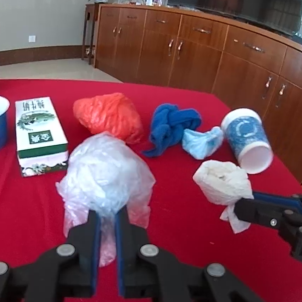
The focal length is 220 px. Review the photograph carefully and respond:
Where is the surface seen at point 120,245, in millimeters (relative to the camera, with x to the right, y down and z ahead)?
(-11, 37, 79)

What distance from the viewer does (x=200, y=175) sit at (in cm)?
17.4

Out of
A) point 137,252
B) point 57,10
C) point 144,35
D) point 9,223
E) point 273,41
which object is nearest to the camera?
point 137,252

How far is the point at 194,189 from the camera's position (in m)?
0.244

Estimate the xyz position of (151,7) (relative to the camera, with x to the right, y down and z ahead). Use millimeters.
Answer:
(63, -1123, 1443)

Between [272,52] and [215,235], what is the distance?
112.8 cm

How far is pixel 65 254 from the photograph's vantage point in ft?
0.217

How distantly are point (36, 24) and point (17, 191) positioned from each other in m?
2.647

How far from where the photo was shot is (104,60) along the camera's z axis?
6.951 ft

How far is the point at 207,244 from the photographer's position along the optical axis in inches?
7.20

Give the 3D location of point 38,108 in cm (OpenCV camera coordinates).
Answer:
(-14.5, -5.8, 25.1)

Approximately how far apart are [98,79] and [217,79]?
1190 mm

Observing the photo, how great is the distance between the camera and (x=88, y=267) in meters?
0.066

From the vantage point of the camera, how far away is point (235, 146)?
0.302 metres

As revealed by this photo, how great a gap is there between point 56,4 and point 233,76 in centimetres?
220.7

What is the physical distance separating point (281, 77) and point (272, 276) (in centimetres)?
109.5

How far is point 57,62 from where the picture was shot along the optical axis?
7.607 ft

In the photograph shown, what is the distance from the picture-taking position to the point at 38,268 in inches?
2.22

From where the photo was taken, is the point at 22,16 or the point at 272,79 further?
the point at 22,16

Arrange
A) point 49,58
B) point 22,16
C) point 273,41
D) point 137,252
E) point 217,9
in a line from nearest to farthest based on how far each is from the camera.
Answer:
point 137,252 → point 273,41 → point 217,9 → point 22,16 → point 49,58

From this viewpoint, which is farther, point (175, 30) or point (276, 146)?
point (175, 30)

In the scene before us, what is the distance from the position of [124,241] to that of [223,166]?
0.421 feet

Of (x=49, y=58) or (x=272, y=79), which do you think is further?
(x=49, y=58)
